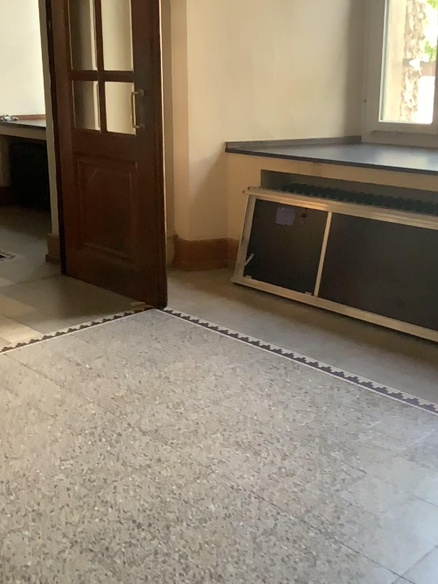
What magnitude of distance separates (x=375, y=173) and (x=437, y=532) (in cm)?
261

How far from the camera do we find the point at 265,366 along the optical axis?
12.3 feet

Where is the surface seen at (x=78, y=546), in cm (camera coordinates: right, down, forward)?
(-44, 79, 236)

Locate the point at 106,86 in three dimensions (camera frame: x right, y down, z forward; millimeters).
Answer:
(-719, -1303, 4589)

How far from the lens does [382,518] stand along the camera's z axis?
250 cm

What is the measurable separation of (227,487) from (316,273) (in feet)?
7.26

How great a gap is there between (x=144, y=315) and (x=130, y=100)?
4.28 ft

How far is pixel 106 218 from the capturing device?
4.78m

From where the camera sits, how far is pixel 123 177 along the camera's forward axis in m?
4.57

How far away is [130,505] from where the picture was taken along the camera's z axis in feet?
8.45

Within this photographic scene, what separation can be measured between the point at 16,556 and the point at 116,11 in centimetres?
329

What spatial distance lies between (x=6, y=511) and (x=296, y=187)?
9.79 ft

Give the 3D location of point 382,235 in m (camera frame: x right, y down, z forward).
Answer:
(0.97, -0.33, 4.31)

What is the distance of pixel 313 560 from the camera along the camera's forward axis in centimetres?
230

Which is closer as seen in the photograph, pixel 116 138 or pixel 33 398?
pixel 33 398

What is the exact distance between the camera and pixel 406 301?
4.22 m

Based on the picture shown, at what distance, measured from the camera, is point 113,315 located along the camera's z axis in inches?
175

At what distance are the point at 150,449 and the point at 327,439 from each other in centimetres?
71

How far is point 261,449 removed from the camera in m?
2.94
